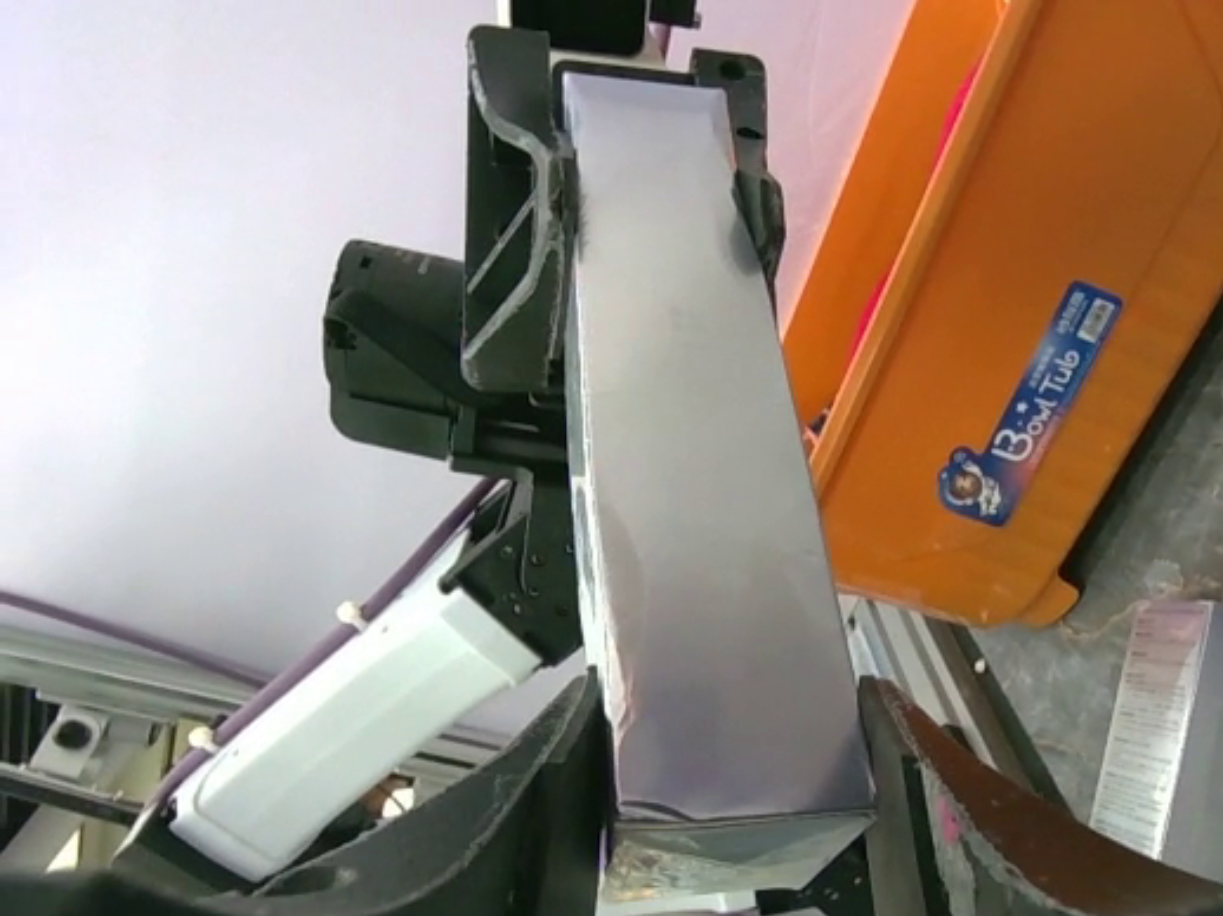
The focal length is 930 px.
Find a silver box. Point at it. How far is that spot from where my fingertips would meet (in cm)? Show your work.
Where the fingertips would meet: at (739, 697), depth: about 14.9 cm
Silver box: at (711, 612), depth: about 13.5 cm
Forward = object depth - fingertip depth = 13.5 - 14.9 = -1.4 cm
Right of the fingertips: about -0.4 cm
Down from the fingertips: about -1.4 cm
Total distance = sqrt(forward^2 + right^2 + down^2) = sqrt((-1.4)^2 + (-0.4)^2 + (-1.4)^2) = 2.0 cm
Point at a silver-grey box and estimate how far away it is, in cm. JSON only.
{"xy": [1198, 666], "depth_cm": 35.4}
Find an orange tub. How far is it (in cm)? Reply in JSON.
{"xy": [1125, 147], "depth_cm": 37.8}
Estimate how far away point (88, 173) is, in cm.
59.0
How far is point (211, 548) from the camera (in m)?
0.716
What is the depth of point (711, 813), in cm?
12.0
